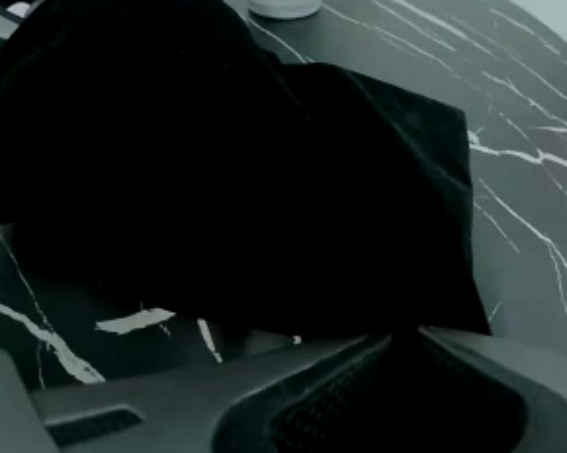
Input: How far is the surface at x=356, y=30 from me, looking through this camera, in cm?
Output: 24.2 cm
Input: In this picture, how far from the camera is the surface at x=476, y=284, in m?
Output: 0.128 m
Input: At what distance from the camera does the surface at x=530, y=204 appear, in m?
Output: 0.142 m
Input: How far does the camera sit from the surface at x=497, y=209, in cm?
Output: 14.4 cm
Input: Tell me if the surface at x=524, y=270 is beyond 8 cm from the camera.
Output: yes
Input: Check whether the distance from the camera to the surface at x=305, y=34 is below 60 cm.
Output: yes
